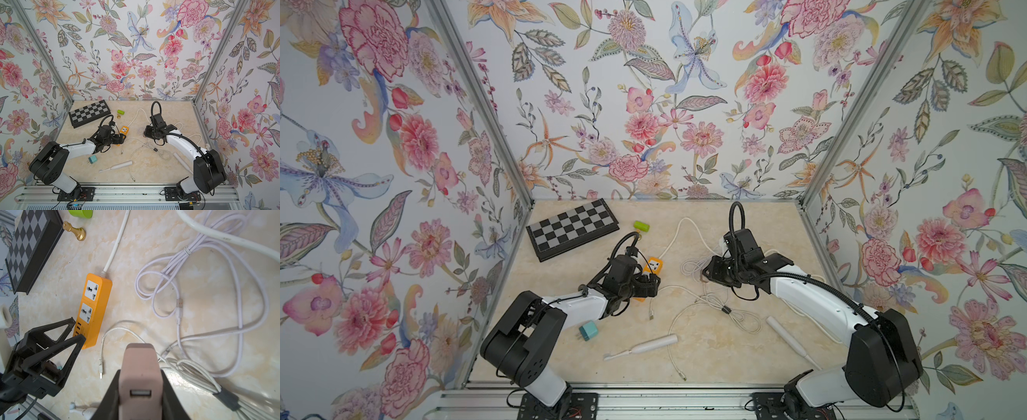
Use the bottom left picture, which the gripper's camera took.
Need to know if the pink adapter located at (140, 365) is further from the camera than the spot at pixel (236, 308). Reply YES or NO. NO
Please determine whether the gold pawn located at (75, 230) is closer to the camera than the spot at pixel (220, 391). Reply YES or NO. NO
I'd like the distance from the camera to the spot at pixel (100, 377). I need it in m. ~0.288 m
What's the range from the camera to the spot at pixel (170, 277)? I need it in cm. ~19.8 cm
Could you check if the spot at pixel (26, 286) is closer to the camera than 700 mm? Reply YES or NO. YES
